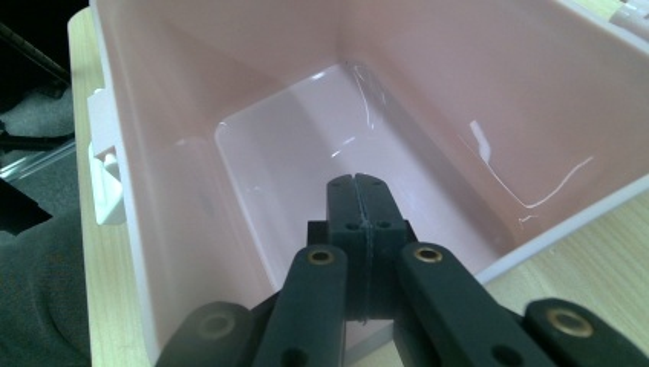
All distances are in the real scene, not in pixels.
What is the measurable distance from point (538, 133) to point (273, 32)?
0.614 ft

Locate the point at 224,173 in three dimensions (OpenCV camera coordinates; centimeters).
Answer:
(-7.6, -0.7, 25.3)

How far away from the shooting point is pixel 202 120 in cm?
26.4

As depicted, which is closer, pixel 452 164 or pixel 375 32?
pixel 452 164

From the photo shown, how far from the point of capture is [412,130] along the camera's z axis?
24.8 cm

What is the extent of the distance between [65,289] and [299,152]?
0.270m

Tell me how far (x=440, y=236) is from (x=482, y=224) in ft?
0.091

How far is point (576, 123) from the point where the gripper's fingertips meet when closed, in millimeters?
118

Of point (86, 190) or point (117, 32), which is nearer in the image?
point (117, 32)

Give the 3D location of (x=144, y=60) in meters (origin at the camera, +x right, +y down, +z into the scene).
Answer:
(-0.109, -0.075, 0.201)

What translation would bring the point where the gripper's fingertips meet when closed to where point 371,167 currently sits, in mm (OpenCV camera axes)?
(25, -18, 128)

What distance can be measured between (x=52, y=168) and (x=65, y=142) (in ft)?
0.353

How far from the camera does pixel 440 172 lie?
0.751 ft

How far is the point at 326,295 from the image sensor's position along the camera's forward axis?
60 millimetres

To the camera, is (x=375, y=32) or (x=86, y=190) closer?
(x=375, y=32)

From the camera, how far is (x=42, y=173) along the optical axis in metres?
1.234

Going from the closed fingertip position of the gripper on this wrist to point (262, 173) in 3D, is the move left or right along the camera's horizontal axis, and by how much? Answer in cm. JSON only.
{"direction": "left", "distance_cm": 5.5}

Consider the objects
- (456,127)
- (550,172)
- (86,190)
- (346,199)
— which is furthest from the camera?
(86,190)

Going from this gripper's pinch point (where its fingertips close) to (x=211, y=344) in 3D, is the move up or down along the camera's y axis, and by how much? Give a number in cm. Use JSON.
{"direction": "down", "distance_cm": 1.9}

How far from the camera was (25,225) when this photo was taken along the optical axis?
1.593 feet

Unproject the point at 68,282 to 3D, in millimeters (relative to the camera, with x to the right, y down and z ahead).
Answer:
(-248, 96, 320)

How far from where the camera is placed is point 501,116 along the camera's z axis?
0.187 metres

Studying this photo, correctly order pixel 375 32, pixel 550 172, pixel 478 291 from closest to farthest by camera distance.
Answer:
1. pixel 478 291
2. pixel 550 172
3. pixel 375 32

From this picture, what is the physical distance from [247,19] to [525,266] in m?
0.239

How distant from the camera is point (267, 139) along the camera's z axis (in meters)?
0.267

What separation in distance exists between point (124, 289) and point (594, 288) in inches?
11.47

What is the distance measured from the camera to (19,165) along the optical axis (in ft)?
4.127
